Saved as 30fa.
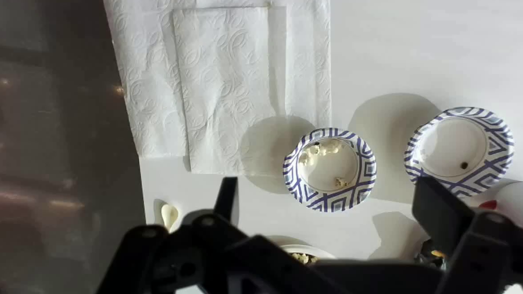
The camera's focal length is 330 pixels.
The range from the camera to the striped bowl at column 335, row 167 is 55.6 cm.
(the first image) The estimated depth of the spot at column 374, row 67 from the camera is 49.3 cm.
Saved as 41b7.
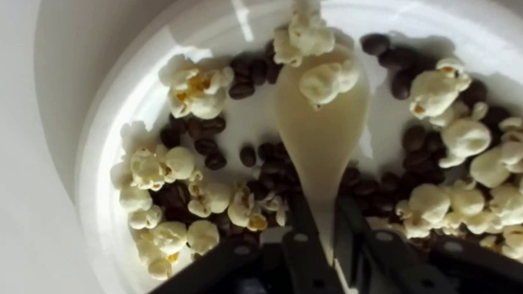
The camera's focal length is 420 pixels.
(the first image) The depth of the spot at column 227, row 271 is 9.6 cm.
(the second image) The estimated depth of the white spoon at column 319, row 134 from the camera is 15.4 cm.
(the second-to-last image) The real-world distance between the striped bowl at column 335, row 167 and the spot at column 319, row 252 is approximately 17.7 cm.
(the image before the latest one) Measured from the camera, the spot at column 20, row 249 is 182.3 cm away.
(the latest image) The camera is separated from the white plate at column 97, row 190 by 18.3 cm.
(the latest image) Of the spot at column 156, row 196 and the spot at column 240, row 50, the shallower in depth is the spot at column 240, row 50.
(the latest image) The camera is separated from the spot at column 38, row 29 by 17.8 cm.
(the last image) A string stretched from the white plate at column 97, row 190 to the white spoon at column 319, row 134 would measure 10.2 cm.
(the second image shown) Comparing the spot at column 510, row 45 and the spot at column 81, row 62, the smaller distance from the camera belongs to the spot at column 510, row 45.
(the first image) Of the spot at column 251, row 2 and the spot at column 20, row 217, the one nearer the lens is the spot at column 251, row 2.
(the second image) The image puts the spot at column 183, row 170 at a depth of 17.9 cm.
